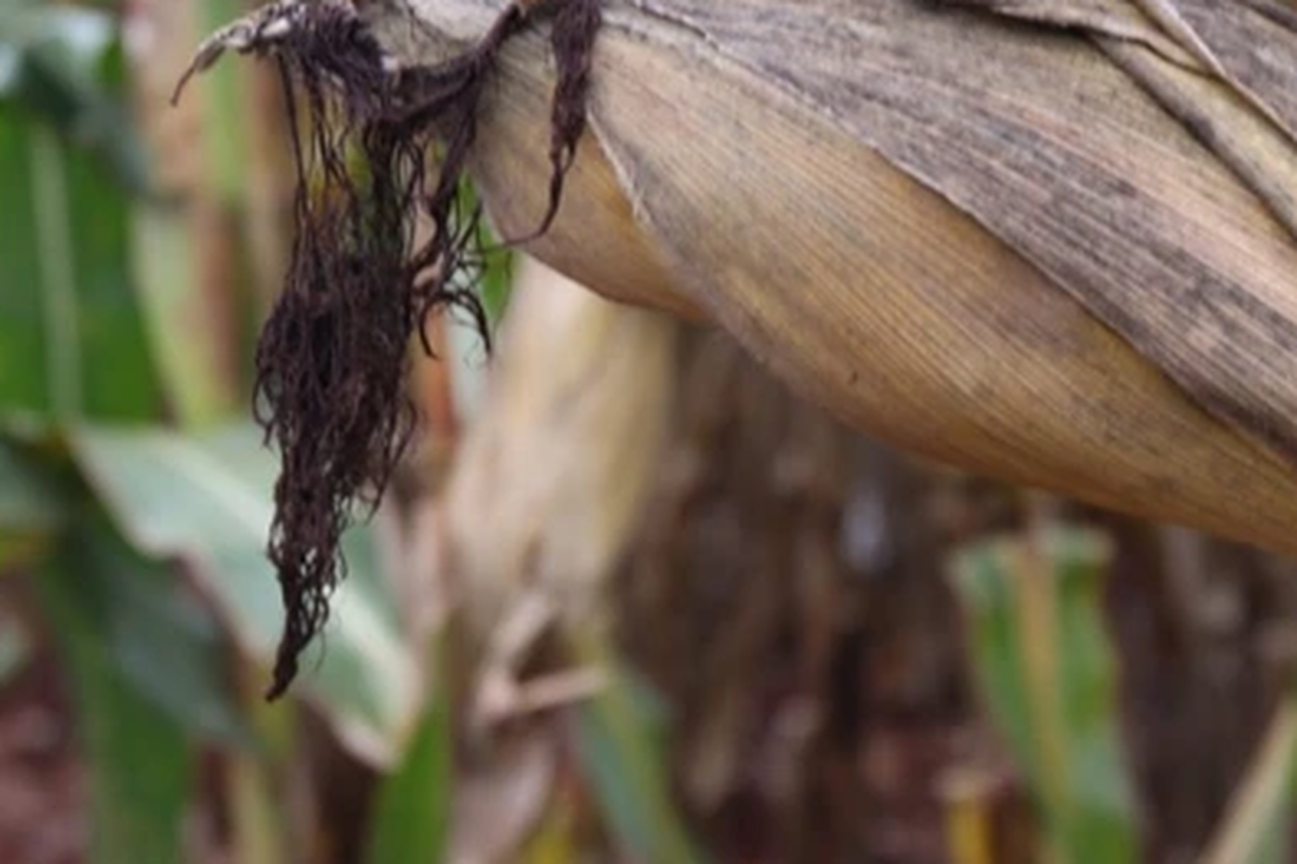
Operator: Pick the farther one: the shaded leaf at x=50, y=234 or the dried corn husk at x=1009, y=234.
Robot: shaded leaf
